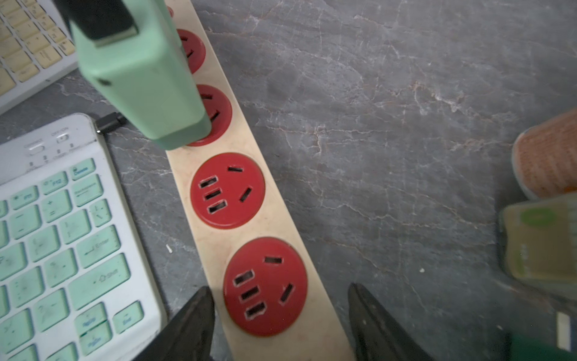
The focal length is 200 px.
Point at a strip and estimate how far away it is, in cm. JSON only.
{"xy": [205, 240], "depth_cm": 9.1}
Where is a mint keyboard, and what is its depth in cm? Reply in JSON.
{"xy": [62, 234], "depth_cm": 11.6}
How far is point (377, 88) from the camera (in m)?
0.158
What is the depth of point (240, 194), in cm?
9.6
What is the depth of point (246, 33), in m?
0.171
